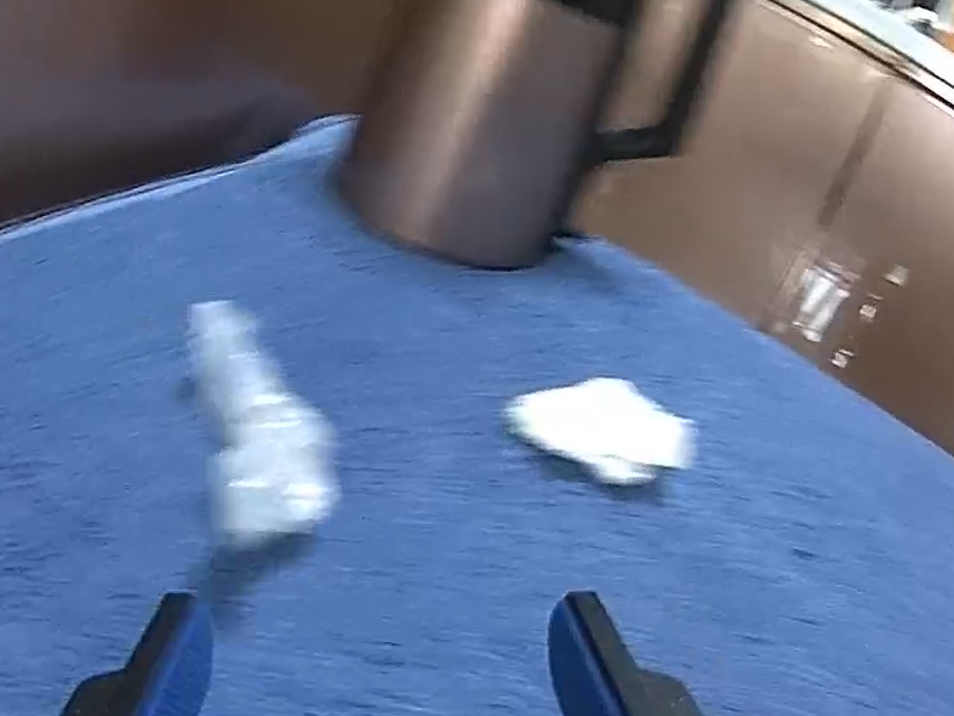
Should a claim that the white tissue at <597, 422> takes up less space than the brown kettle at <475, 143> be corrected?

No.

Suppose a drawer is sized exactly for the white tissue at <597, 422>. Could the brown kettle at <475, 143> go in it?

No.

